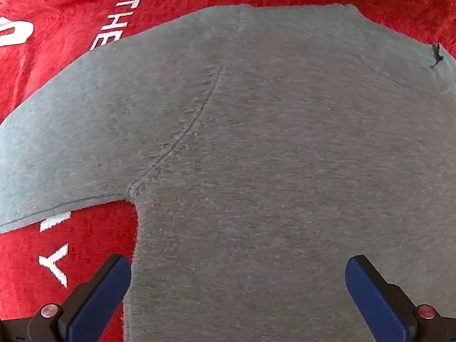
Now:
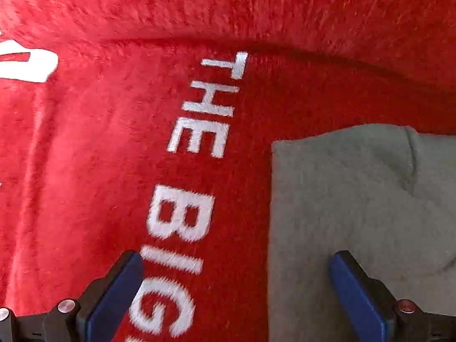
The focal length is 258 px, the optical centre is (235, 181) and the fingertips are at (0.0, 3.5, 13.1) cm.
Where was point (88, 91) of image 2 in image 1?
[52, 40]
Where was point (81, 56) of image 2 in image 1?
[48, 20]
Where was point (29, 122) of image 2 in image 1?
[16, 67]
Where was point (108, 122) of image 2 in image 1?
[62, 52]
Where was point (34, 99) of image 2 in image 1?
[19, 53]
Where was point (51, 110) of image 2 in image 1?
[30, 56]
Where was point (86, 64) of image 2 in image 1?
[51, 25]
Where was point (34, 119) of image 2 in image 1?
[19, 64]
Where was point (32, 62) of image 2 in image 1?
[16, 32]
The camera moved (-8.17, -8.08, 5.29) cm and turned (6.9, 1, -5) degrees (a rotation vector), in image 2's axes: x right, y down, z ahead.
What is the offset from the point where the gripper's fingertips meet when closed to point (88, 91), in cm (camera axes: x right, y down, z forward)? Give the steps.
Match in image 1: (52, 40)
Lens distortion: too large to triangulate
Depth ≈ 15.5 cm
Right of the camera ≈ -10.5 cm
Down from the camera ≈ -6.4 cm
Offset = (right, down, depth) − fingertips = (-10.5, -6.4, 15.5) − (0.0, 3.5, 13.1) = (-10.5, -9.9, 2.4) cm
Would closing now pinch that exact spot? no
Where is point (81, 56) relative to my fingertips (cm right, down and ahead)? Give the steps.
Match in image 1: (48, 20)
Lens distortion: too large to triangulate
Depth ≈ 16.4 cm
Right of the camera ≈ -12.5 cm
Down from the camera ≈ -10.1 cm
Offset = (right, down, depth) − fingertips = (-12.5, -10.1, 16.4) − (0.0, 3.5, 13.1) = (-12.5, -13.6, 3.3) cm
Would closing now pinch that exact spot? no
